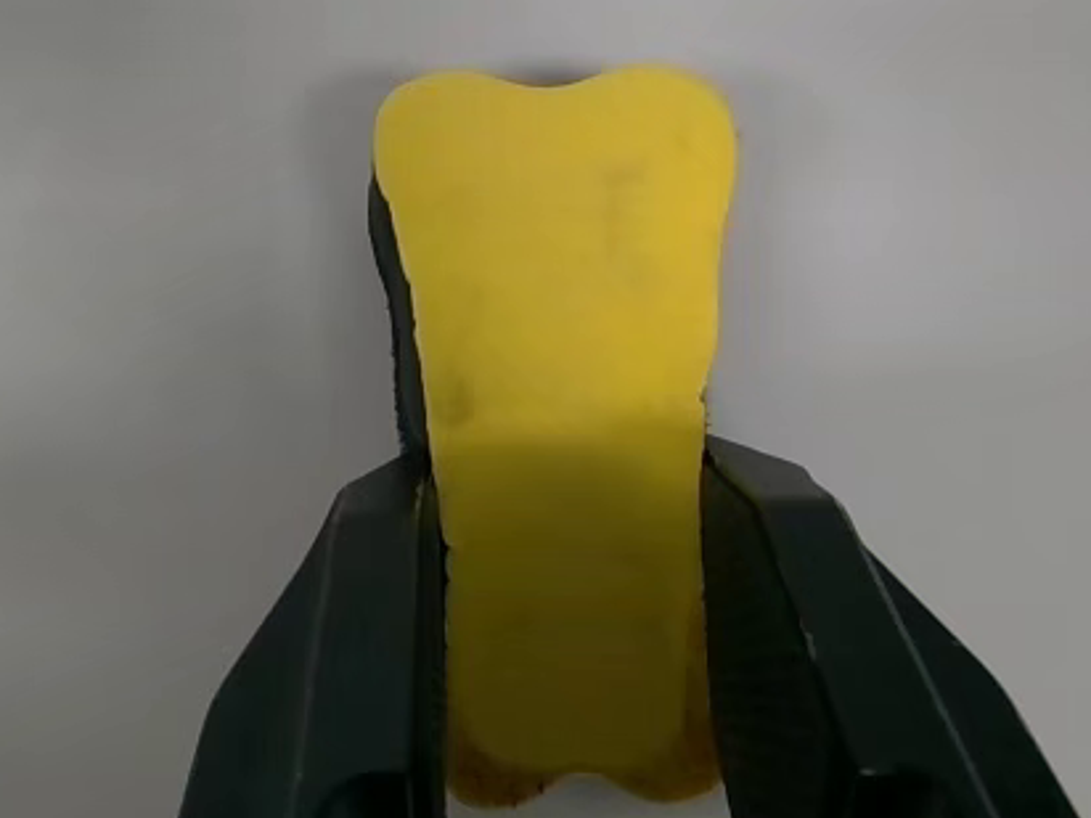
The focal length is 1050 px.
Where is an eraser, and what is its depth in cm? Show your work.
Position in the image: (560, 422)
Edge pixels: (553, 83), (553, 782)
Apparent size = 782 - 83 = 699 px
Actual size: about 6.0 cm
Depth = focal length * actual size / apparent size = 1050 * 6.0 / 699 = 9.0 cm
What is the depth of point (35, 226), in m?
0.101
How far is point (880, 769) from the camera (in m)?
0.061
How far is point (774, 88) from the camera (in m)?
0.105
